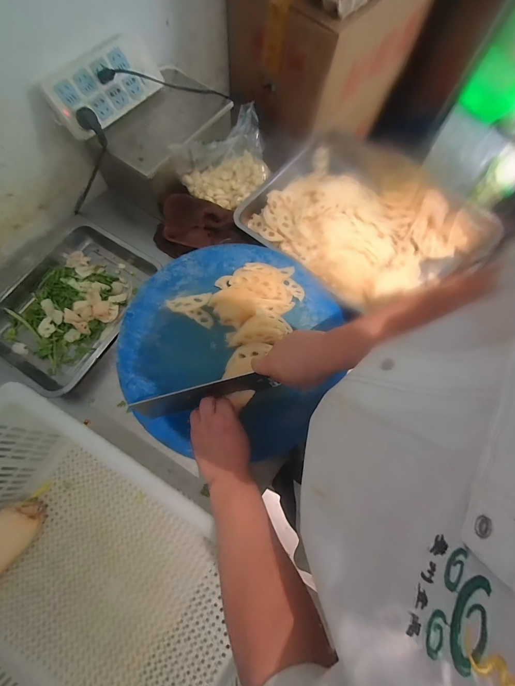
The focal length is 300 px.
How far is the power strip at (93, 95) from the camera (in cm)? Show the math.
Edges: (56, 114), (150, 55)
Physical span: about 21.6 cm
Span in the image = sqrt((150 - 56)^2 + (114 - 55)^2) = 111 px
Depth = focal length * physical span / span in the image = 300 * 21.6 / 111 = 58.4 cm
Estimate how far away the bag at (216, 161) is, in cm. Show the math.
Edges: (181, 183), (261, 136)
Physical span: about 20.3 cm
Span in the image = sqrt((261 - 181)^2 + (183 - 136)^2) = 93 px
Depth = focal length * physical span / span in the image = 300 * 20.3 / 93 = 65.5 cm
